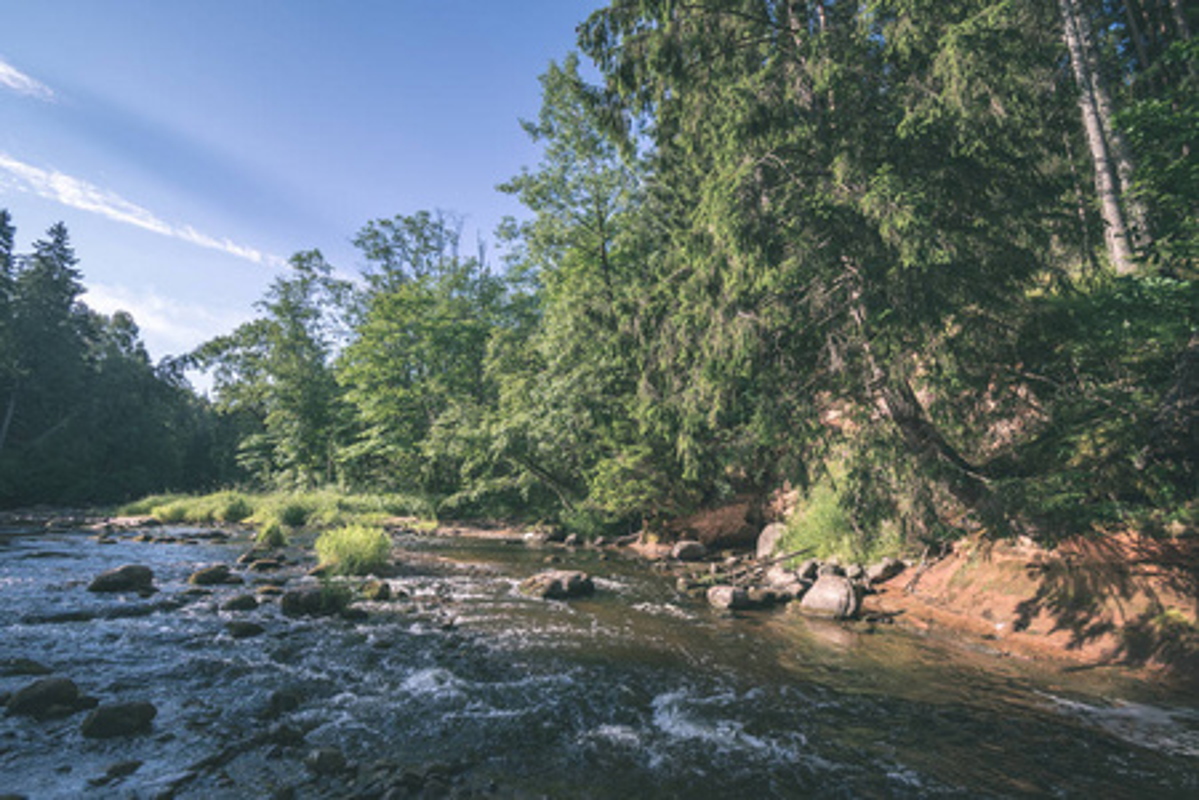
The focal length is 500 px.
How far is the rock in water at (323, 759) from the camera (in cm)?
358.2
